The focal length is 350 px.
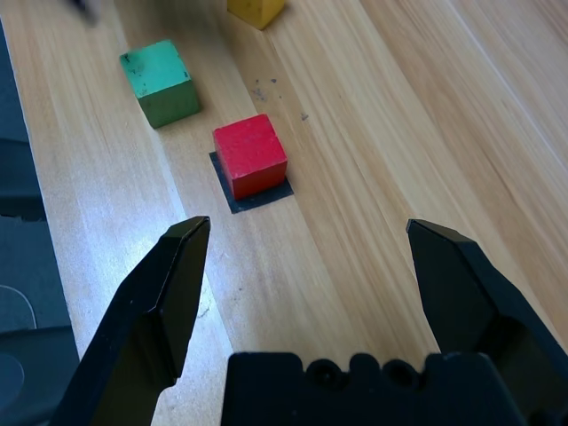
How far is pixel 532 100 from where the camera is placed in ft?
0.99

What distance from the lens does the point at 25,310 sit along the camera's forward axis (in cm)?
88.0

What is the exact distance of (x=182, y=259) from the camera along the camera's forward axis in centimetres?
9.6

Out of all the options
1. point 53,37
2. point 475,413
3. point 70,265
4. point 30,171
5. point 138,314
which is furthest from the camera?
point 30,171

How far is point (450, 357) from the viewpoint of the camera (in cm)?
6.2

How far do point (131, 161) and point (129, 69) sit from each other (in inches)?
2.53

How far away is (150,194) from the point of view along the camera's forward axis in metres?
0.25

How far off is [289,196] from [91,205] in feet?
0.47

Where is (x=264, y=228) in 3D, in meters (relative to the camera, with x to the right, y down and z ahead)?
(-0.011, 0.012, 0.253)

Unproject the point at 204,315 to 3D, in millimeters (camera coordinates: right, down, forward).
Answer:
(-50, 68, 231)

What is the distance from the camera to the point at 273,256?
24.7 cm

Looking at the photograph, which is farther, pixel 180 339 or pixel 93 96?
pixel 93 96

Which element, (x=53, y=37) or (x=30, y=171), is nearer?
(x=53, y=37)

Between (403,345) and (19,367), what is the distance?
33.5 cm

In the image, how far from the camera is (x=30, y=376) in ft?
1.04

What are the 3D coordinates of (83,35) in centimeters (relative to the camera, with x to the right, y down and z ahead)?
(-16.6, -15.0, 29.2)

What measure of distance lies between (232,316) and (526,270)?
0.708 ft

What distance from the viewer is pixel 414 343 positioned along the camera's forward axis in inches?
9.24

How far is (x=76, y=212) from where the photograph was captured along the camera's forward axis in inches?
9.60

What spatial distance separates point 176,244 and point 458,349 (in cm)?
8.2

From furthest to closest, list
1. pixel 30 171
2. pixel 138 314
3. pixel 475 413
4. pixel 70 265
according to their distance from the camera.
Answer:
1. pixel 30 171
2. pixel 70 265
3. pixel 138 314
4. pixel 475 413

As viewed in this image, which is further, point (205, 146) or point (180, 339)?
point (205, 146)

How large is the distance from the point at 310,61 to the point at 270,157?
122mm
